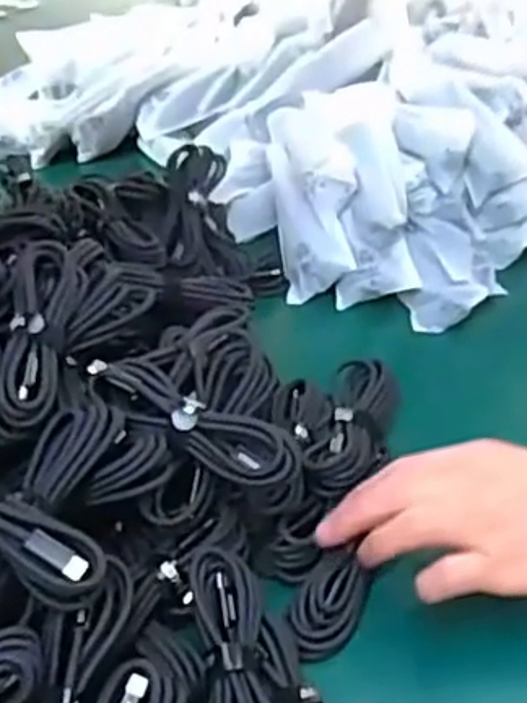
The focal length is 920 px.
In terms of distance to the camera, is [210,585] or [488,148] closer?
[210,585]

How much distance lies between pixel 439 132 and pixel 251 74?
226 millimetres

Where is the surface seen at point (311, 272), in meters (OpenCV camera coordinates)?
(0.035, -0.058, 0.675)

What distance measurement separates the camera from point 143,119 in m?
0.840

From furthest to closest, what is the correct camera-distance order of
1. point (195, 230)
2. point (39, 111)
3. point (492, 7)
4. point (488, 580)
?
point (492, 7) → point (39, 111) → point (195, 230) → point (488, 580)

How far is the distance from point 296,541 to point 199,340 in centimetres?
12.4

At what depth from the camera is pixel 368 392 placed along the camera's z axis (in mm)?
545

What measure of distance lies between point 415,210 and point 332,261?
9.0cm

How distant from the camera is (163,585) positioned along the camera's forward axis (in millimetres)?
431

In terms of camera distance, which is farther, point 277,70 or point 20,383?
point 277,70

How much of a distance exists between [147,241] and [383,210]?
0.580ft

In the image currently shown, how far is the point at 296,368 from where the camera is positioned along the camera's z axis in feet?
2.244

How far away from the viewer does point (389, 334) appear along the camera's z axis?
2.264 feet

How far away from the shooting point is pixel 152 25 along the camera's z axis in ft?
2.996

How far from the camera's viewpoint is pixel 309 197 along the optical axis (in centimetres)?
69.6

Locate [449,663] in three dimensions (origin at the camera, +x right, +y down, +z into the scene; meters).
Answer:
(0.093, 0.156, 0.454)

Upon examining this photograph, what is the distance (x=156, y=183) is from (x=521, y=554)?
0.384 meters

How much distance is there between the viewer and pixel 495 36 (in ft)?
2.950

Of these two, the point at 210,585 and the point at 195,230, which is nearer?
the point at 210,585

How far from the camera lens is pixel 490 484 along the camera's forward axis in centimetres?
43.4

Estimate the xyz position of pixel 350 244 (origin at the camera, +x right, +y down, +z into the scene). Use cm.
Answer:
(6.4, -7.8, 67.8)

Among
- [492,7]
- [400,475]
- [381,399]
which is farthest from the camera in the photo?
[492,7]

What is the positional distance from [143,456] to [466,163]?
15.79 inches
